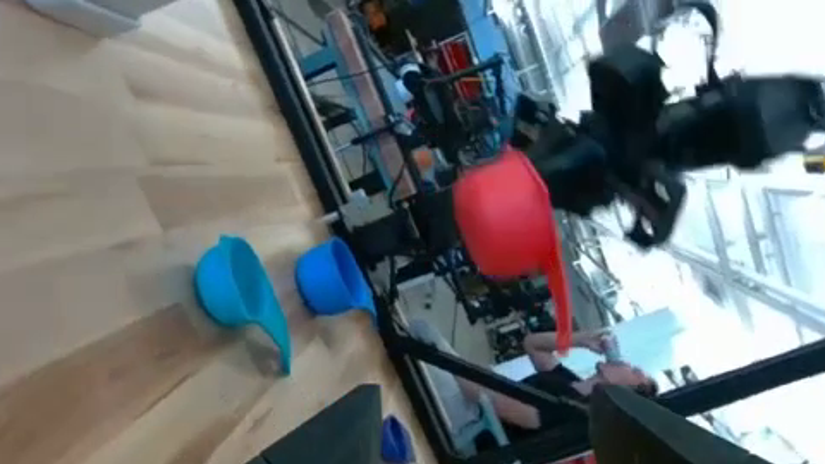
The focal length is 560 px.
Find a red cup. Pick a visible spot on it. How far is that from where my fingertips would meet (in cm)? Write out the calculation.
Where the fingertips would meet: pixel (493, 411), depth: about 11.0 cm
Red cup: pixel (501, 191), depth: about 35.1 cm
Forward = object depth - fingertip depth = 35.1 - 11.0 = 24.1 cm
Right of the fingertips: about 2.7 cm
Down from the fingertips: about -9.6 cm
Straight-line distance = sqrt(forward^2 + right^2 + down^2) = sqrt(24.1^2 + 2.7^2 + (-9.6)^2) = 26.1 cm
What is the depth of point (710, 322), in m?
4.382
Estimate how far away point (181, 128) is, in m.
0.431
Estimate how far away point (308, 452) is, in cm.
7.5
